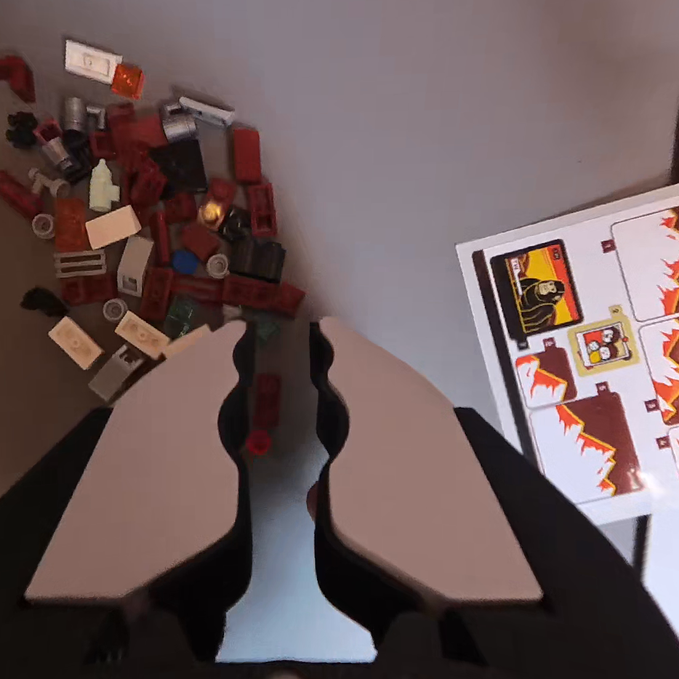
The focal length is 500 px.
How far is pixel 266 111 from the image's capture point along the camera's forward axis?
0.160 m

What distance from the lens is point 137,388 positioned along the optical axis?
3.78 inches

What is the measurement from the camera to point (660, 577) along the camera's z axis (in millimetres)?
168

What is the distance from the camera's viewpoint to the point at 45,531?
6.6cm

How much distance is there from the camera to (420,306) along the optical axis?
164 millimetres

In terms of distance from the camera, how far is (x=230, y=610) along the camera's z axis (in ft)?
0.508

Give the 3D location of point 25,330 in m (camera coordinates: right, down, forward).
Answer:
(-0.102, -0.003, 0.149)

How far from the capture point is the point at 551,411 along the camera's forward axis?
0.167m

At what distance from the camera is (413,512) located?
75mm

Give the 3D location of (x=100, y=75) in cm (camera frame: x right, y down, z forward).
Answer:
(-7.6, -8.3, 15.2)

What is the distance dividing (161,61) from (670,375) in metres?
0.190

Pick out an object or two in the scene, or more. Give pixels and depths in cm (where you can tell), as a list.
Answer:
- dark red brick (265, 396): 15.3 cm
- sticker sheet (615, 355): 16.9 cm
- small red stud (257, 443)

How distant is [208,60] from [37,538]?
0.491ft
